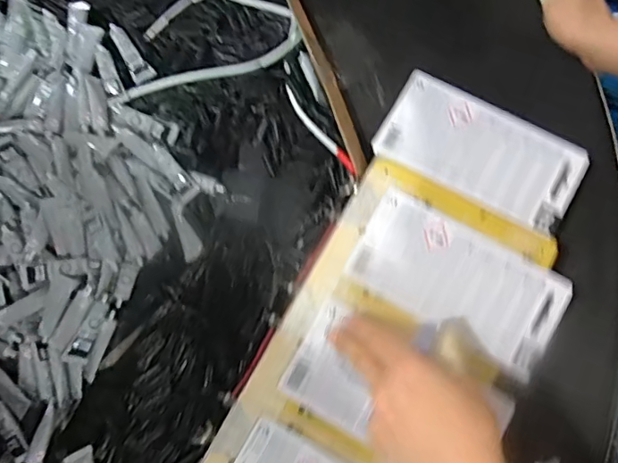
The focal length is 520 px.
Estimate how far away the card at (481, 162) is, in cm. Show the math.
Endpoints: (389, 111), (573, 199)
Real span ≈ 17.1 cm
Apparent span = √((573 − 389)² + (199 − 111)²) = 204 px
Depth = focal length × real span ÷ apparent span = 520 × 17.1 ÷ 204 = 43.6 cm
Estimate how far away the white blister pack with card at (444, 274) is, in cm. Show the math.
Endpoints: (362, 233), (553, 336)
Real span ≈ 16.7 cm
Apparent span = √((553 − 362)² + (336 − 233)²) = 217 px
Depth = focal length × real span ÷ apparent span = 520 × 16.7 ÷ 217 = 40.0 cm
